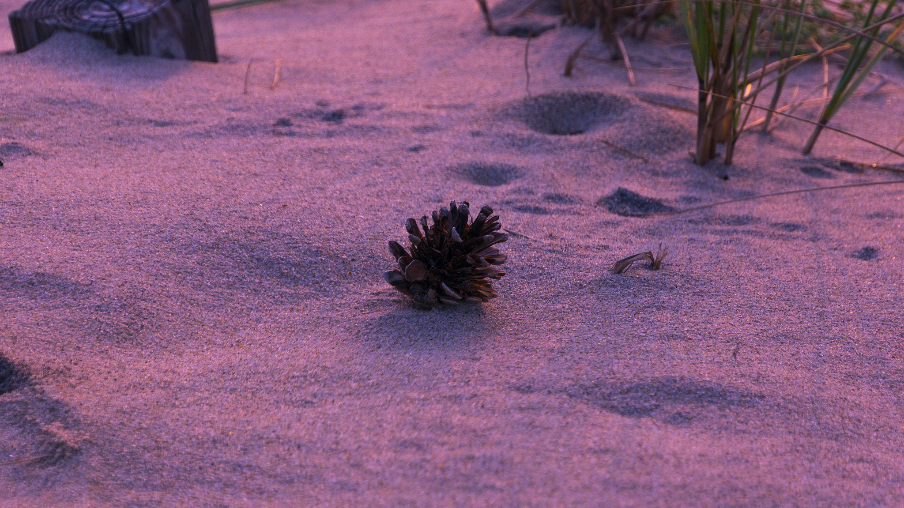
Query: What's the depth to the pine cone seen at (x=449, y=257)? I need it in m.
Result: 0.450 meters.
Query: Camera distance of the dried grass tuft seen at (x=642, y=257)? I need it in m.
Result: 0.497 meters.
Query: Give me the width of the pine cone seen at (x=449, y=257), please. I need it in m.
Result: 0.070 meters.
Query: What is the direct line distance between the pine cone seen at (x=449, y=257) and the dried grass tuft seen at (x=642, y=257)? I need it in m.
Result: 0.129 meters.
